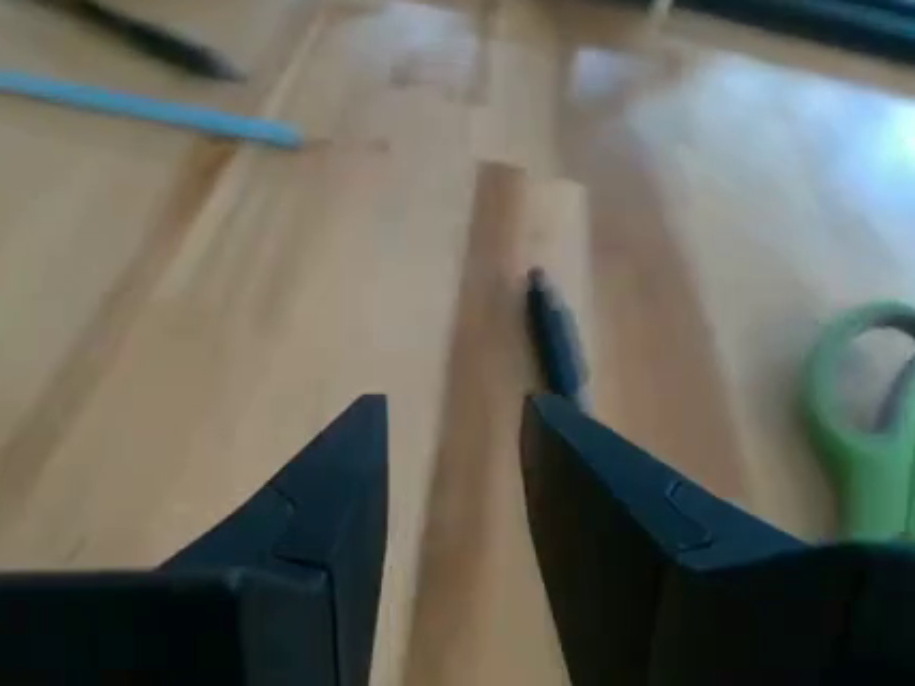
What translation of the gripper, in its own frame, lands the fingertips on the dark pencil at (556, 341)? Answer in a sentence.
The TCP reaches the dark pencil at (556, 341) after a tool-frame translation of 4.0 cm to the right, 3.0 cm down and 9.8 cm forward.
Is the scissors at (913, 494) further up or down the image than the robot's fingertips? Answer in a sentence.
In the image, the scissors at (913, 494) appears further down.
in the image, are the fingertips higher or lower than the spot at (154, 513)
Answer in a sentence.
The fingertips are higher in the image.
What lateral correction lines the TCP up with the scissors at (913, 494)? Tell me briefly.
Roughly 13.4 cm to the right for the scissors at (913, 494).
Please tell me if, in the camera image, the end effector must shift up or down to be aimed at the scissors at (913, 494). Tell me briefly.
Down, in the camera frame.
